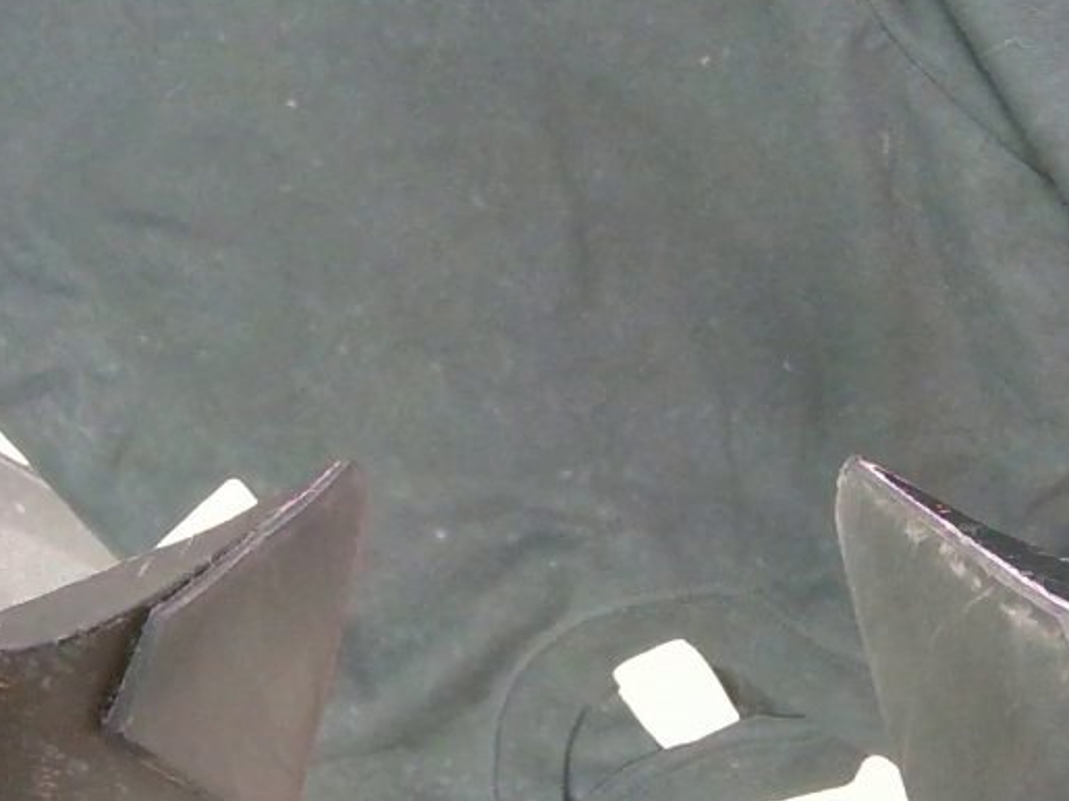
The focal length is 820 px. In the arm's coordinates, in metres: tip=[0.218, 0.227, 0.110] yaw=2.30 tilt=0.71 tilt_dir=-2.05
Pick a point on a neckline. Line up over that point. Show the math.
Neckline: at (642, 673)
Spot straight below the gripper: (697, 374)
Gap right in the image ≈ -0.017 m
Gap up in the image ≈ -0.105 m
Image right, in the arm's axes = (cos(yaw), sin(yaw)) = (cos(2.30), sin(2.30)) = (-0.666, 0.746)
Image up, in the arm's axes = (-sin(yaw), cos(yaw)) = (-0.746, -0.666)
Move = gap right × image right + gap up × image up = -0.017 × (-0.666, 0.746) + (-0.105) × (-0.746, -0.666) = (0.090, 0.057) m
New position = tip + move = (0.218, 0.227) + (0.090, 0.057) = (0.308, 0.284) m
Length of the move = √(0.090² + 0.057²) = 0.107 m
Lined up already (within 0.02 m)? 0.107 ≥ 0.02, so no
